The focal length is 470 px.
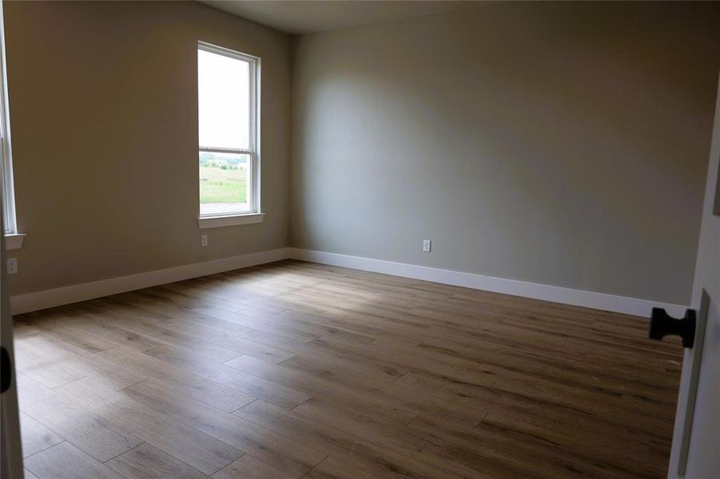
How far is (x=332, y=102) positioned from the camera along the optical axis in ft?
18.0

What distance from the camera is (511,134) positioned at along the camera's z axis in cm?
441

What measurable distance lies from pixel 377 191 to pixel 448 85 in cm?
134

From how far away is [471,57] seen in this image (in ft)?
14.9

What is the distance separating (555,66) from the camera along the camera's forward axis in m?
4.17

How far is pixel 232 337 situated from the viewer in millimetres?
3193

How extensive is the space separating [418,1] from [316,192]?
7.84ft

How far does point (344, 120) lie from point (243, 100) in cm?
116

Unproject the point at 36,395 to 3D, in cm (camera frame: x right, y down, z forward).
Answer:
(-159, 77, 232)

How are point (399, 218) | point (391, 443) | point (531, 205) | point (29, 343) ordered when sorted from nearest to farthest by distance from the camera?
point (391, 443), point (29, 343), point (531, 205), point (399, 218)

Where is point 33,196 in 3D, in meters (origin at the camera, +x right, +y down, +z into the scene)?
(-2.43, -0.32, 3.53)

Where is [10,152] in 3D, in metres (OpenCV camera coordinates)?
(-2.49, -0.62, 3.37)

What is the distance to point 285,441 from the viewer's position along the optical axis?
2.00 metres

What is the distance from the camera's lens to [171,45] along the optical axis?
4371 millimetres

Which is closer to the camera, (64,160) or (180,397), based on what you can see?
(180,397)

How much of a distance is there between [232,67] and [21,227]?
2671 millimetres

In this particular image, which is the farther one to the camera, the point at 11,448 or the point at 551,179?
the point at 551,179

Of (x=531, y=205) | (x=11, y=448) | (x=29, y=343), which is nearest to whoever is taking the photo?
(x=11, y=448)

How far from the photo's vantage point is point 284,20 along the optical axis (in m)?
5.05

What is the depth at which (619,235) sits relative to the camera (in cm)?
403

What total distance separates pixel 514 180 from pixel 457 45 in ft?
4.70

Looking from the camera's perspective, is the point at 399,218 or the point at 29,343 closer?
the point at 29,343

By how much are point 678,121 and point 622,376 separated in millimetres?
2198
